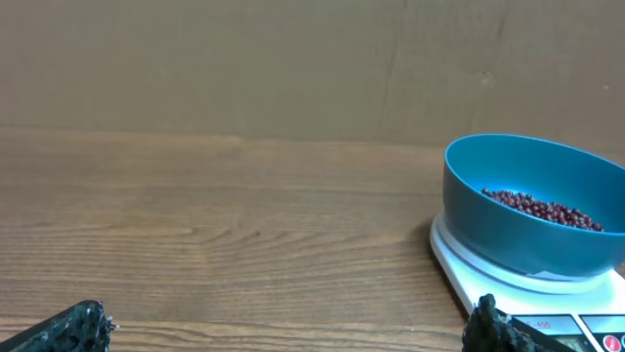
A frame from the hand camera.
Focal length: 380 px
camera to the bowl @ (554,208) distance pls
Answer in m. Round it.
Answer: 0.38m
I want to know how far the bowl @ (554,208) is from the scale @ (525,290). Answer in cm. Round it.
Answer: 11cm
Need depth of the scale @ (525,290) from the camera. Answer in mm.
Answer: 315mm
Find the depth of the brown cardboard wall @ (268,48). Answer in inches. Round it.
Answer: 22in
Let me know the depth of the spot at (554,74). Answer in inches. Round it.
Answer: 24in
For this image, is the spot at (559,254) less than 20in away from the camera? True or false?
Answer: True
